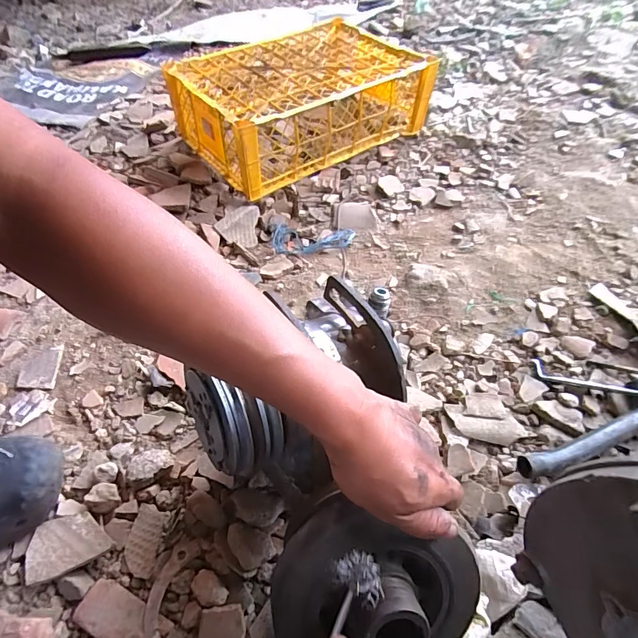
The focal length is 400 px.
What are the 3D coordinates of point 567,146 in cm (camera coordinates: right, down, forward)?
(52.3, -35.9, 93.4)

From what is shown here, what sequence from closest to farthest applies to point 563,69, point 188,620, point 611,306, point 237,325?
point 237,325, point 188,620, point 611,306, point 563,69

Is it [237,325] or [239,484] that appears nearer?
[237,325]

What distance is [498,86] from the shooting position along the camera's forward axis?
1.124 metres

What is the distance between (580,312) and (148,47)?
133.5 centimetres

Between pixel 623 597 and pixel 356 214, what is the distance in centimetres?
68.6

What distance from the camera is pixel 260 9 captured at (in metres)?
1.533

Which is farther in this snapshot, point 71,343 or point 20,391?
point 71,343

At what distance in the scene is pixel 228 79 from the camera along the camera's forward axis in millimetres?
813

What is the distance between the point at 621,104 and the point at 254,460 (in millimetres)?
1202

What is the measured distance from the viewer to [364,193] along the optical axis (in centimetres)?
80.9

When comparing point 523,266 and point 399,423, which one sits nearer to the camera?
point 399,423

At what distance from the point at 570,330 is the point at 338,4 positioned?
1.529 m

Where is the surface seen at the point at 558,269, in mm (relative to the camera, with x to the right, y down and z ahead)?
(380, -75, 689)

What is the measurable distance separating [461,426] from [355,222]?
1.358 ft

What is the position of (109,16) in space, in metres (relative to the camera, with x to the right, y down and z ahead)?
(-0.769, -1.090, 1.500)

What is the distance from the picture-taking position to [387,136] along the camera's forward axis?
90.0 cm

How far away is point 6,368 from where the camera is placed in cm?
51.1

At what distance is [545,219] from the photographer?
0.773 metres

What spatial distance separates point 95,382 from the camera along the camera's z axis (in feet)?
1.672

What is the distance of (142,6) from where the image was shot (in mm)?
1561

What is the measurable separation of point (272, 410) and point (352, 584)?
0.139 meters

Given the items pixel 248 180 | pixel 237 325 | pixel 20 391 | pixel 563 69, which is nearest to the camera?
pixel 237 325
